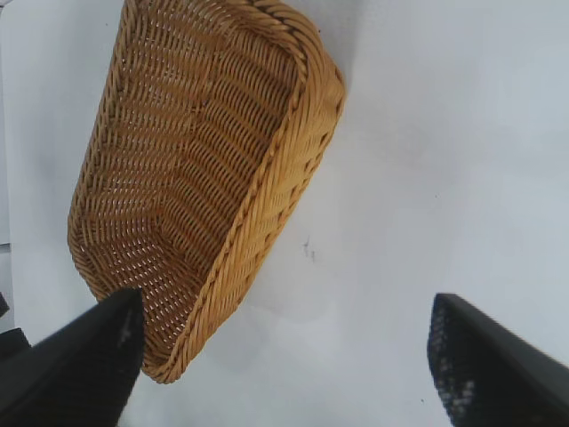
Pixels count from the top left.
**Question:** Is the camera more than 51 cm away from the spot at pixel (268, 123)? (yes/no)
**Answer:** No.

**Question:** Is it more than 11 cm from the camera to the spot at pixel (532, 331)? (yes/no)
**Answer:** Yes.

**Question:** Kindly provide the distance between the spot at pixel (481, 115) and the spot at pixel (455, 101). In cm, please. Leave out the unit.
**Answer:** 2

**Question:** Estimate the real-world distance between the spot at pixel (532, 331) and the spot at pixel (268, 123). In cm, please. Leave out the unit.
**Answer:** 23

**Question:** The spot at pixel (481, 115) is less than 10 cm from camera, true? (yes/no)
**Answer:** No.

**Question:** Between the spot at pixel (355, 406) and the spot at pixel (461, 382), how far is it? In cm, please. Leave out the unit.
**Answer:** 25

